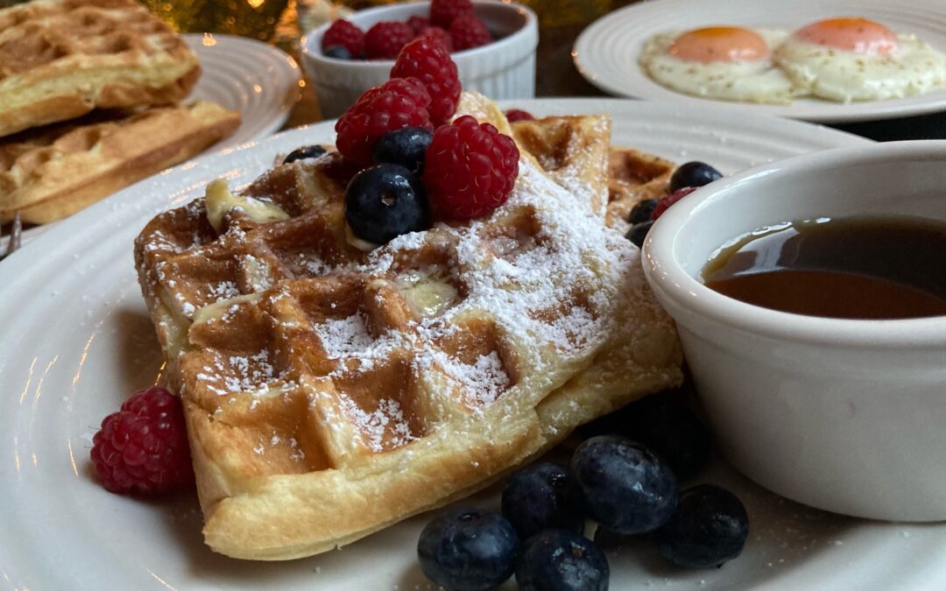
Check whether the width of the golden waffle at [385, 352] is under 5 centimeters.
no

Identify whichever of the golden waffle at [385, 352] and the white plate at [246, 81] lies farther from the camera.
The white plate, by depth.

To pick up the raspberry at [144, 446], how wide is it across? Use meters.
I'd put it at 0.019 meters.

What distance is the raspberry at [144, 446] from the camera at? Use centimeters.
Maybe 23.5 centimeters.

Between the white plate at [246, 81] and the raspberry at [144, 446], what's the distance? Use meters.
They're about 0.283 meters apart.

